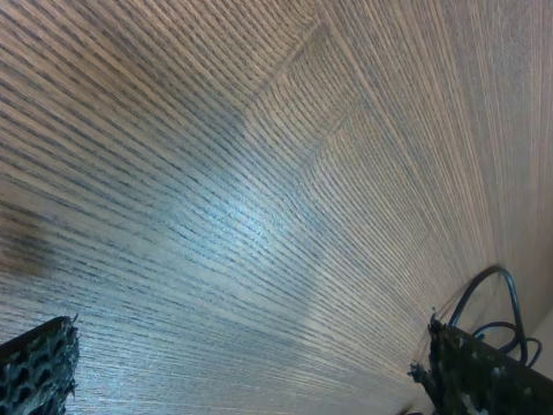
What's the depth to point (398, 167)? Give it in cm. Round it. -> 18 centimeters.
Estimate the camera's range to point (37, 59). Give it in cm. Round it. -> 8 centimeters.
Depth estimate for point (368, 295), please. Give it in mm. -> 228 millimeters.
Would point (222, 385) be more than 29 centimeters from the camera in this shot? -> No.
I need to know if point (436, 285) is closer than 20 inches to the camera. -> Yes.
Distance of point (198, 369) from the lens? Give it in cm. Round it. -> 16 centimeters.
